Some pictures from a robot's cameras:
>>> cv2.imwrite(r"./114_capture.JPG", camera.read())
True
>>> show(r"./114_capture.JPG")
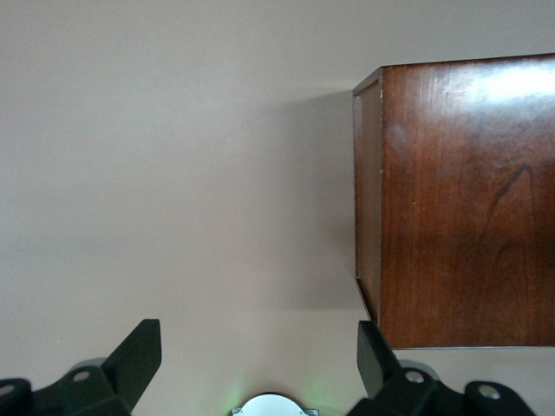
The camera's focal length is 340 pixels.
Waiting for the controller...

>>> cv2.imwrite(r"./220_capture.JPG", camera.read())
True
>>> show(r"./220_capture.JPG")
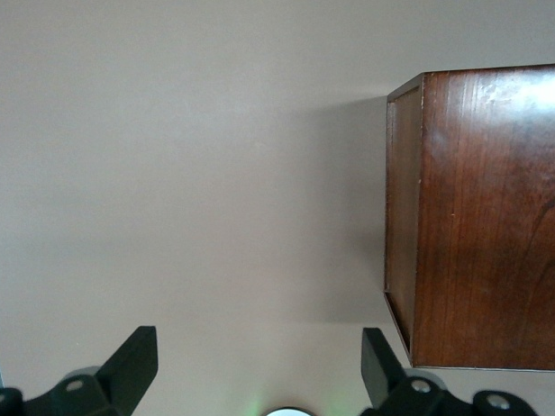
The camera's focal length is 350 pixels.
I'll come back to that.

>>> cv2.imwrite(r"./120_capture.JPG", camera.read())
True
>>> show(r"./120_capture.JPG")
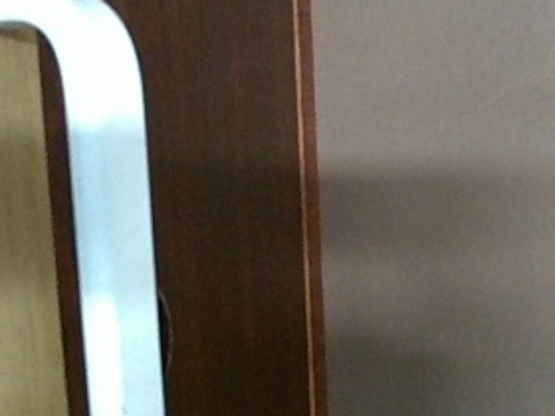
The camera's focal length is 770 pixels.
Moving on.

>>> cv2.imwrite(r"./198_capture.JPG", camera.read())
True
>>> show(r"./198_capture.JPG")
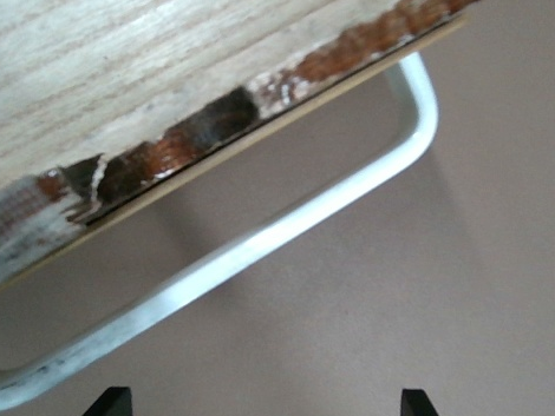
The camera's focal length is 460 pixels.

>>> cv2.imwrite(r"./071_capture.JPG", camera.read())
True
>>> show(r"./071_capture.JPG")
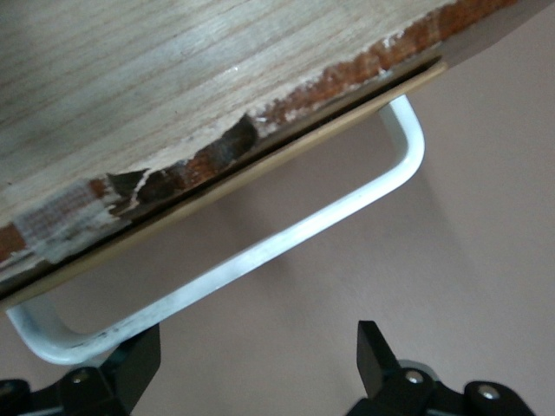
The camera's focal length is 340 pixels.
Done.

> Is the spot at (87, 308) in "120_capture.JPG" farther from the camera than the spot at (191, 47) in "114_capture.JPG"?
no
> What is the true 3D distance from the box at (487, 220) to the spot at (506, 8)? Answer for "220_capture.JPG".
0.362 m
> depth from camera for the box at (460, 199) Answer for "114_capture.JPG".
0.380 m
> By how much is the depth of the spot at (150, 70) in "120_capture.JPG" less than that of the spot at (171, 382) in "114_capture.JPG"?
0.512 m
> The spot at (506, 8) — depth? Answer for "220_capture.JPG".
0.519 m
